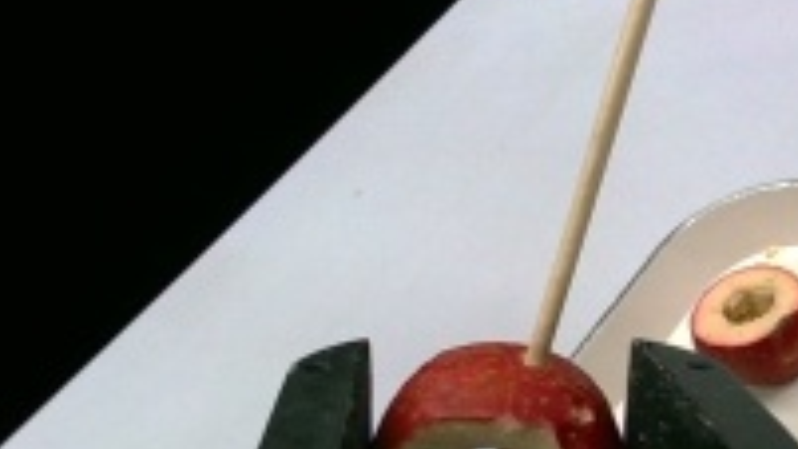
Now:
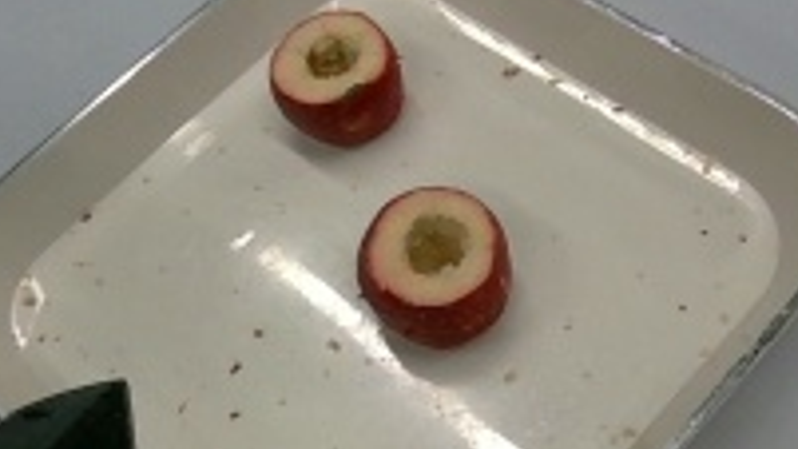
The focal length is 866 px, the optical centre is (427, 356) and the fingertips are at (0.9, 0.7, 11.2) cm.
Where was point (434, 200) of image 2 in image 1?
out of view
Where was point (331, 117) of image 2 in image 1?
[766, 352]
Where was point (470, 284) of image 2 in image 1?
out of view
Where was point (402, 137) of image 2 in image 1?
out of view
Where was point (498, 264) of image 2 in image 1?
out of view
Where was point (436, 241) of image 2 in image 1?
out of view
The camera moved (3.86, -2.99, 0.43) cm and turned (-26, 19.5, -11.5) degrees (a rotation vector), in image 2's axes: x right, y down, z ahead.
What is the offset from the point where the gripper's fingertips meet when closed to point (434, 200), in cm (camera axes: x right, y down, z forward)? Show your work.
In image 1: out of view, so can't triangulate
Depth ~ 16.8 cm
Right of the camera = (x - centre x) * depth / focal length = (434 - 427) * 16.8 / 866 = 0.1 cm
Down from the camera = (y - centre y) * depth / focal length = (200 - 356) * 16.8 / 866 = -3.0 cm
From the fingertips = (right, down, depth) - fingertips = (0.1, -3.0, 16.8) - (0.9, 0.7, 11.2) = (-0.8, -3.7, 5.6) cm
Would the fingertips close on that exact spot? no
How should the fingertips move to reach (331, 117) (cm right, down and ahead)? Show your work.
In image 1: (766, 352)
Lens distortion: small
With the camera's turn undone = (766, 352) rotated by (26, -19.5, 11.5) degrees = (504, -13)
Parallax in x = 504 - 331 = 173 px
Pixels from centre = 504 - 427 = 77 px
Depth = (focal length * move right - pixels from centre * move ahead) / parallax = (866 * 3.86 - 77 * 0.43) / 173 = (3342.76 - 33.11) / 173 = 3309.65 / 173 = 19.1 cm
Right of the camera = (x - centre x) * depth / focal length = (331 - 427) * 19.1 / 866 = -2.1 cm
Down from the camera = (y - centre y) * depth / focal length = (117 - 356) * 19.1 / 866 = -5.3 cm
From the fingertips = (right, down, depth) - fingertips = (-2.1, -5.3, 19.1) - (0.9, 0.7, 11.2) = (-3.0, -6.0, 7.9) cm
Would the fingertips close on that exact spot? no
